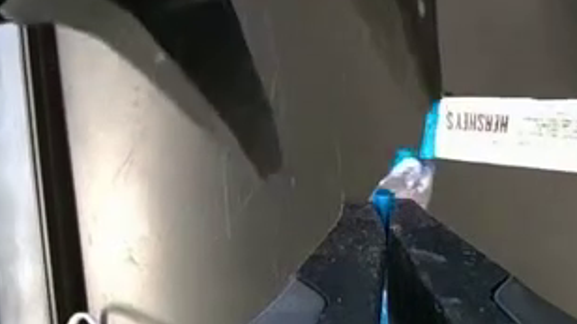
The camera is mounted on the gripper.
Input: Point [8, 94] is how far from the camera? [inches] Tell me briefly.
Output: The depth of point [8, 94] is 104.3 inches.
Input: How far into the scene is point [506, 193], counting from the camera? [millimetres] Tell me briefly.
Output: Point [506, 193] lies at roughly 281 millimetres from the camera.
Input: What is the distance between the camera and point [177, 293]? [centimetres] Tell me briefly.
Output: Point [177, 293] sits 45.6 centimetres from the camera.
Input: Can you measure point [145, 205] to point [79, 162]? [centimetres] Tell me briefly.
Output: The segment joining point [145, 205] and point [79, 162] has a length of 10.5 centimetres.
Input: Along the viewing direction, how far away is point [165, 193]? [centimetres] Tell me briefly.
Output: The distance from the camera to point [165, 193] is 46.1 centimetres.
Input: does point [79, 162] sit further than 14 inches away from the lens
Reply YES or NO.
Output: YES.
